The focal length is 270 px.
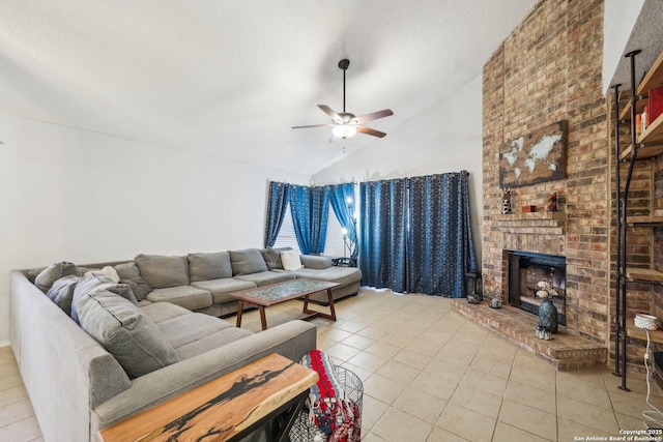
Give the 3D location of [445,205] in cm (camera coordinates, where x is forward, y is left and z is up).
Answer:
(457, -190, 26)

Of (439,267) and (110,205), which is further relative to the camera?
(439,267)

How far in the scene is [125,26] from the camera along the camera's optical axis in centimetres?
217

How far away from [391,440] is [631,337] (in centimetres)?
229

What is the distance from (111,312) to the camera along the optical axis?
4.16 ft

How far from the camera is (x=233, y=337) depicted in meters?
2.06

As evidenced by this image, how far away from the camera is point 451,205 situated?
4.54 meters

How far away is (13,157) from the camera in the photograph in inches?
112

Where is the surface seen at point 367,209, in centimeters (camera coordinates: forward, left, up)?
(545, -71, 23)

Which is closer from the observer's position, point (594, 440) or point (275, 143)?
point (594, 440)

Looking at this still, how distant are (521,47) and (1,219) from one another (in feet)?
20.0

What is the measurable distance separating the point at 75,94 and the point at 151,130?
34.7 inches

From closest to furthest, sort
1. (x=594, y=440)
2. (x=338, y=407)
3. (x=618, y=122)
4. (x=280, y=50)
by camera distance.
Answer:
(x=338, y=407)
(x=594, y=440)
(x=618, y=122)
(x=280, y=50)

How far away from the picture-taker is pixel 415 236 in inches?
194

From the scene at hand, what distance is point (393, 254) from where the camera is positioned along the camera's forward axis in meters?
5.09

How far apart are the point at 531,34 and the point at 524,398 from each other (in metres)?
3.81

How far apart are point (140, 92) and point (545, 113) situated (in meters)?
4.38

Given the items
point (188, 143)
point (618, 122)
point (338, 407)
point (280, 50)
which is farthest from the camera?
point (188, 143)

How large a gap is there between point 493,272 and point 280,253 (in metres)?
3.47

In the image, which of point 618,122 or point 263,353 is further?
point 618,122

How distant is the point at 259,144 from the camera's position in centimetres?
454

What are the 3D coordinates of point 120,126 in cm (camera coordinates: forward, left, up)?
(334, 256, 115)

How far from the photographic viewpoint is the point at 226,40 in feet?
8.32
